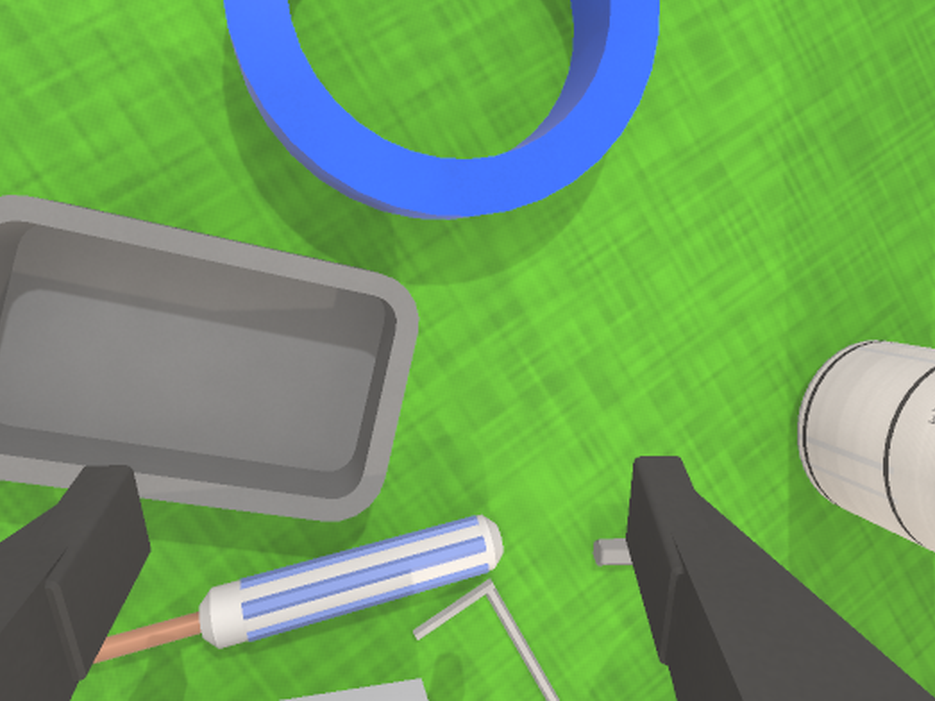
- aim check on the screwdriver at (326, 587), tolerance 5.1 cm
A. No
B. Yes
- A.
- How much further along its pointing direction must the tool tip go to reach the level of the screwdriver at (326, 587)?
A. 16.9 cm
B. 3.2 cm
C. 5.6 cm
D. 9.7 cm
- C.
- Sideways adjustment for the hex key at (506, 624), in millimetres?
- 20 mm right
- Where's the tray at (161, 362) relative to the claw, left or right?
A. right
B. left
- B.
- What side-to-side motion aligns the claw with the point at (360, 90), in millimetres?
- 16 mm left
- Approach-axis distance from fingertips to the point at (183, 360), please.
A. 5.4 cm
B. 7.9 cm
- B.
